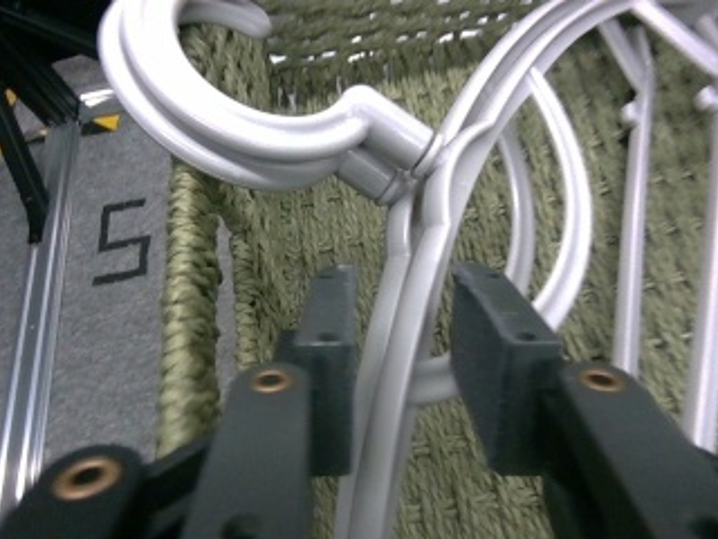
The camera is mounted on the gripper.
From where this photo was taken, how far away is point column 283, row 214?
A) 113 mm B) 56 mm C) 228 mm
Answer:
C
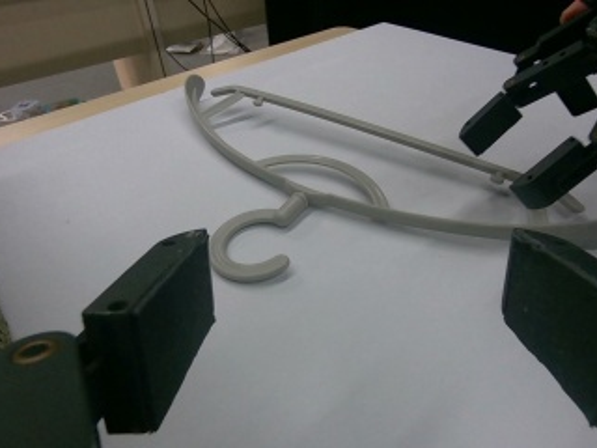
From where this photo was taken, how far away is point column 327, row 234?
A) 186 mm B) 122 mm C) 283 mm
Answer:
C
